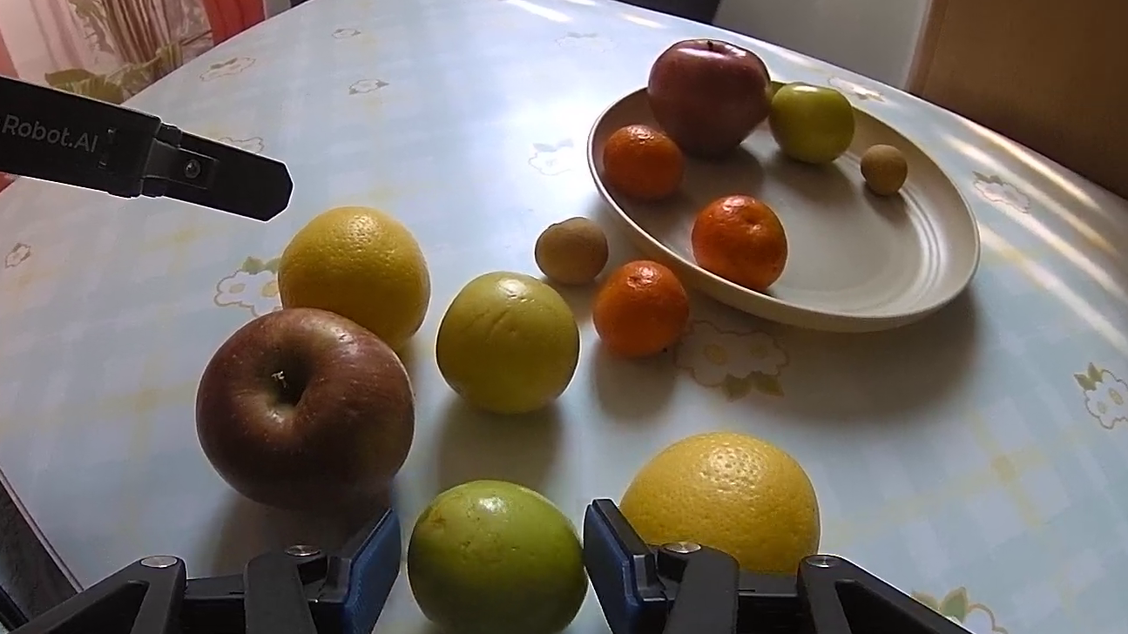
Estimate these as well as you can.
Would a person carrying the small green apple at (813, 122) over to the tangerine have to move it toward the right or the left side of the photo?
left
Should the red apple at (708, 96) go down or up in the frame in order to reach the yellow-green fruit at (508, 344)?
down
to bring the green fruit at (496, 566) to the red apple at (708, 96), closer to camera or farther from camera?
farther
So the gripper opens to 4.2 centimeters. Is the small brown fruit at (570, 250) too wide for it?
no
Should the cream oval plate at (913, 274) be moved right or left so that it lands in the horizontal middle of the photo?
left
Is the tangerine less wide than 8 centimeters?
yes
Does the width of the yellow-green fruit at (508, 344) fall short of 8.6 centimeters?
yes
